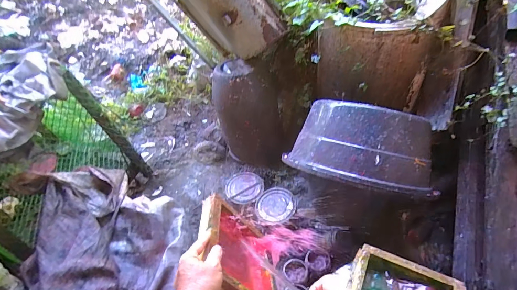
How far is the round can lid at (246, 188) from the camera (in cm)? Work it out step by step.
Edge pixels: (224, 188), (264, 188)
Real size ≈ 17.3 cm
Size in the image = 264 - 224 = 40 px
Focal length ≈ 300 px
Depth = focal length * real size / size in the image = 300 * 17.3 / 40 = 129.8 cm
